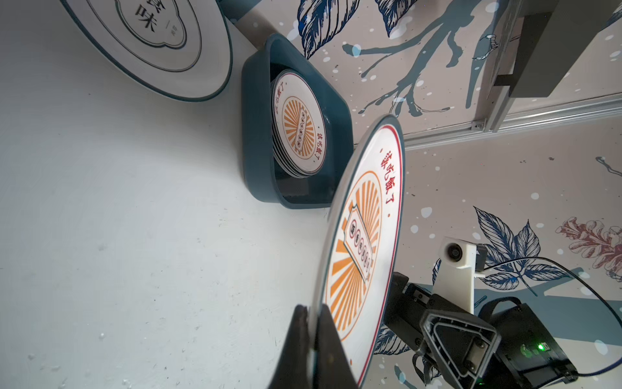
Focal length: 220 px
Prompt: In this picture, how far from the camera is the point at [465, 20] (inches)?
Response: 14.3 in from the camera.

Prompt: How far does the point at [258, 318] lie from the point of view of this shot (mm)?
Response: I'd estimate 345 mm.

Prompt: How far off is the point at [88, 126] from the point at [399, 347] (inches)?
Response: Around 32.6 in, point to point.

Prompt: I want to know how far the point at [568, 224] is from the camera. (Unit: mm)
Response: Close to 517 mm.

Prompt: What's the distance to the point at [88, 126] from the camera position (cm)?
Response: Roughly 18.9 cm from the viewpoint.

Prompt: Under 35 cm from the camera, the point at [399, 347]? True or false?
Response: False.

